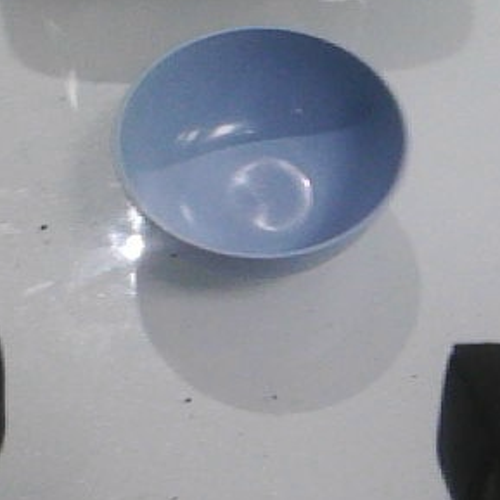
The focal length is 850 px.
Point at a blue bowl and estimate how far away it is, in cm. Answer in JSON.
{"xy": [260, 139], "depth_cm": 44.0}
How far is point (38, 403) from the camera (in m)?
0.372
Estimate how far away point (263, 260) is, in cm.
34.7
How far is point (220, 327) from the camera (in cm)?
39.2
